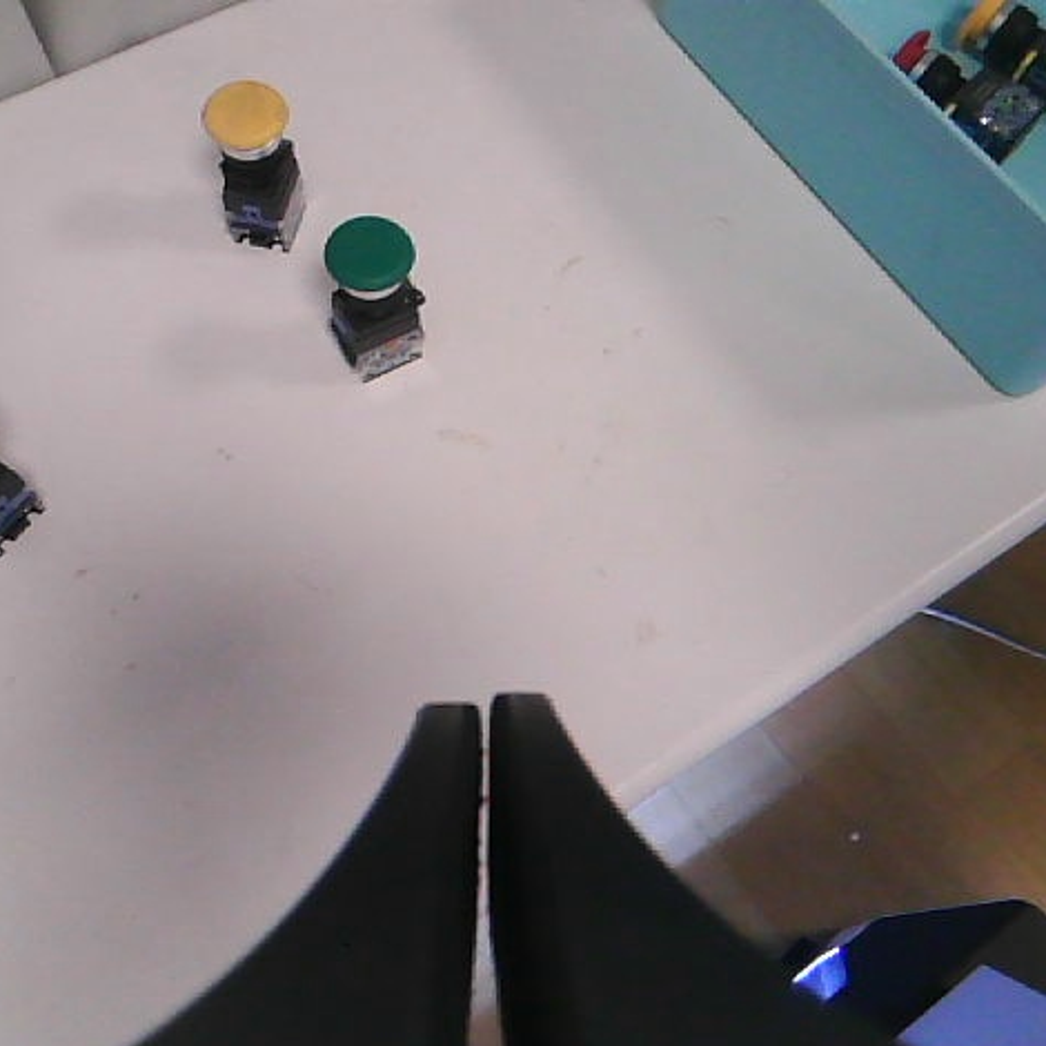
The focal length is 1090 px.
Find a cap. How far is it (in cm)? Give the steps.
Pixel: (243, 116)
Opposite edges: (203, 116), (288, 116)
Size in the image = 288 - 203 = 85 px
Actual size ≈ 3.6 cm
Distance = focal length · actual size / size in the image = 1090 · 3.6 / 85 = 46.2 cm
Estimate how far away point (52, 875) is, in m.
0.422
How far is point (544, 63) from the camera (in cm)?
60.6
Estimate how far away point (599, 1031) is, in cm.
6.2
